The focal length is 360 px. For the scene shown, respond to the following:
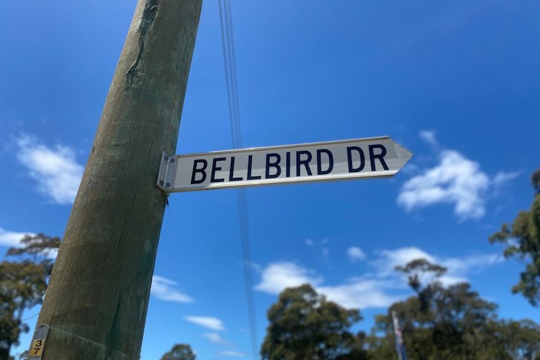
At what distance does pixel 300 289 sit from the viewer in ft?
120

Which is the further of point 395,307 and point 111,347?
point 395,307

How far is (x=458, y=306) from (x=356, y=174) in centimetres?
3624

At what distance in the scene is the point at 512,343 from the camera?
35812mm

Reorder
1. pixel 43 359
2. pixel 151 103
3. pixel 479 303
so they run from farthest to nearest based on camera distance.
pixel 479 303
pixel 151 103
pixel 43 359

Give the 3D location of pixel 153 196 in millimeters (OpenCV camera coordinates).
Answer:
(-408, 59, 1268)

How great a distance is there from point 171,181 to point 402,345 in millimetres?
30078

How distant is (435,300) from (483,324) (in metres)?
4.50

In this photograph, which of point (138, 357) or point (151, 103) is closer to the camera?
point (138, 357)

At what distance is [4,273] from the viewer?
21.2 meters

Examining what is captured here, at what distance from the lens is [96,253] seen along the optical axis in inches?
42.4

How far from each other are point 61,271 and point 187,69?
3.11ft

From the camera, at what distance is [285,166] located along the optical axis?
156 centimetres

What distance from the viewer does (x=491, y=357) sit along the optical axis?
34406 millimetres

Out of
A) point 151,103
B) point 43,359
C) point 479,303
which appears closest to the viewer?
point 43,359

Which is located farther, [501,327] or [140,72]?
[501,327]

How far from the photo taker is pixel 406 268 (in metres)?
33.9

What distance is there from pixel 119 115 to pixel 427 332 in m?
37.2

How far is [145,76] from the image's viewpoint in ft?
4.66

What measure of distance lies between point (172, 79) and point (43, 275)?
26184 millimetres

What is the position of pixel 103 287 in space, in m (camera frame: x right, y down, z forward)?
(-0.47, 0.31, 1.03)

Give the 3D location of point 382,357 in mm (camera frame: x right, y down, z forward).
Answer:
(11002, 17346, 35531)

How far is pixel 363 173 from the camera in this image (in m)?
1.50
